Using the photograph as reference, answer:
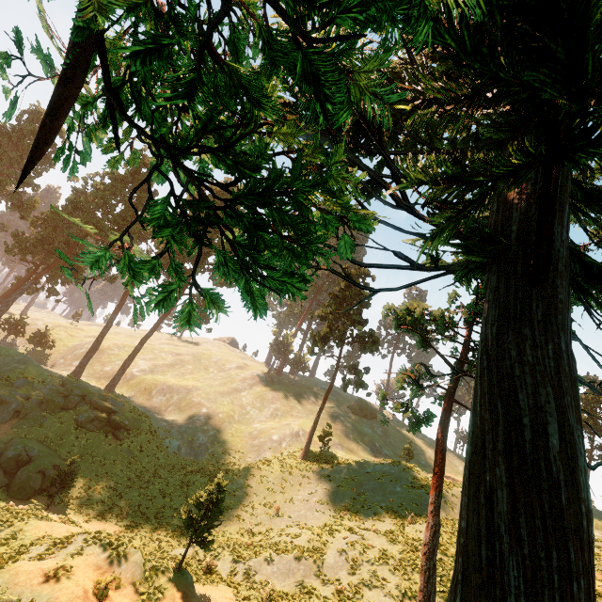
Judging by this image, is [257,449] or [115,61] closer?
[115,61]

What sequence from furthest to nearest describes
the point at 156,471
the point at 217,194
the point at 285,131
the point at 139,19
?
1. the point at 217,194
2. the point at 156,471
3. the point at 285,131
4. the point at 139,19

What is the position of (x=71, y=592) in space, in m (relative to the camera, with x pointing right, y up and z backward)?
(-7.11, -9.04, -9.34)

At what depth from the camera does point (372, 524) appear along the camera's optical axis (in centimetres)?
2134

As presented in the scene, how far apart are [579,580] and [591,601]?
26 cm

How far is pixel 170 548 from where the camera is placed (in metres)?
19.3

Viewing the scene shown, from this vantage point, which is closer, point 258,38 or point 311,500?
point 258,38

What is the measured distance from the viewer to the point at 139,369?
154 ft

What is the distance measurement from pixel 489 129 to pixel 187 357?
193 ft

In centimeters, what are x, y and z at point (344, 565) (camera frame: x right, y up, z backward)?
(238, -1439, -1636)

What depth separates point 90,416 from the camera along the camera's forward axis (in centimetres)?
2767

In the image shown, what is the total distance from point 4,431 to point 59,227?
26.6 m

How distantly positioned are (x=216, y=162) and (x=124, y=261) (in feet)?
4.42

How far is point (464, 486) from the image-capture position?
4.38 metres

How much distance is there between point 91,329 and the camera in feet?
208

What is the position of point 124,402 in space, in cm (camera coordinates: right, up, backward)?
(-1824, -1046, -3112)

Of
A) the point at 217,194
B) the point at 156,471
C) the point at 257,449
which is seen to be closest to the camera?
the point at 156,471

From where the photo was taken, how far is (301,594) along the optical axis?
1452cm

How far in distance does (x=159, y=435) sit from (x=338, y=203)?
123 feet

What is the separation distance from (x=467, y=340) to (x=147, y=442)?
1212 inches

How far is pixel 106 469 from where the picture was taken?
26438mm

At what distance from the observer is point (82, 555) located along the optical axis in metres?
10.9

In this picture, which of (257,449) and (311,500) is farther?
(257,449)
